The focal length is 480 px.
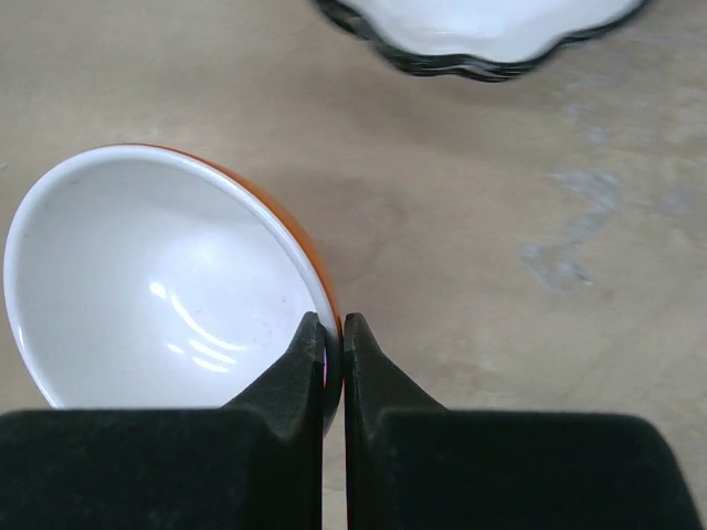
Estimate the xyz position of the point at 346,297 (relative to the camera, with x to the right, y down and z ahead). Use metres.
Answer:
(-0.004, 0.016, 0.234)

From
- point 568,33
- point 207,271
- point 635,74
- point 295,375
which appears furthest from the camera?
point 635,74

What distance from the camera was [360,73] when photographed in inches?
8.48

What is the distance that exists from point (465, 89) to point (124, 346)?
177mm

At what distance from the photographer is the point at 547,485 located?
0.031 metres

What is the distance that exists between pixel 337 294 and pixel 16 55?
0.189 meters

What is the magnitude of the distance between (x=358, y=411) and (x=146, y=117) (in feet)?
0.655

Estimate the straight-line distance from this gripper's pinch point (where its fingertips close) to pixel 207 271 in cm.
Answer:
5.9

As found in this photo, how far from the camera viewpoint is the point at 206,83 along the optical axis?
0.219 m

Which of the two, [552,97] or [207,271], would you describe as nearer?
[207,271]

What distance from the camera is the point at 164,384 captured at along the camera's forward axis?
180mm

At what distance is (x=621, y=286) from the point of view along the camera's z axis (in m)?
0.226

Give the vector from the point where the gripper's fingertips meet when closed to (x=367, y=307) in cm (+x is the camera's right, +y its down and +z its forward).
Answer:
(1.2, 0.3, 8.5)

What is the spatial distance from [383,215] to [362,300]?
0.139 ft

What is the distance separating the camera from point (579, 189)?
21.9 centimetres

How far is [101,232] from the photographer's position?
0.526ft

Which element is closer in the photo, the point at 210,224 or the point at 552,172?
the point at 210,224

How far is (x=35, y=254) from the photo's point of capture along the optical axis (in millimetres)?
152

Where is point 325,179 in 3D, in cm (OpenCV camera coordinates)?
(-1.3, -4.0, 22.4)

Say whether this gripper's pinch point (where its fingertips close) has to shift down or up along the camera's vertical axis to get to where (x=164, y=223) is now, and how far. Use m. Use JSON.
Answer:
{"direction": "up", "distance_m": 0.032}

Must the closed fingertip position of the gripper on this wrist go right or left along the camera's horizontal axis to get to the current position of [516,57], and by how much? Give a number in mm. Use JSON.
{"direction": "right", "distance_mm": 57}

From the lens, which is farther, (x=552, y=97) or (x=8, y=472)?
(x=552, y=97)

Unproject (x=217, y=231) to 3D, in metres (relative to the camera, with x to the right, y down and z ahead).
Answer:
(-0.049, -0.012, 0.172)

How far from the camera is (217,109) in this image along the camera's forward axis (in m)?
0.221

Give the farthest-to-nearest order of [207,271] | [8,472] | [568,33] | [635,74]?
1. [635,74]
2. [207,271]
3. [568,33]
4. [8,472]

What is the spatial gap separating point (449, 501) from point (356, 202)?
0.200 metres

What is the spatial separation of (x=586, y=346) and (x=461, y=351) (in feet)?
0.195
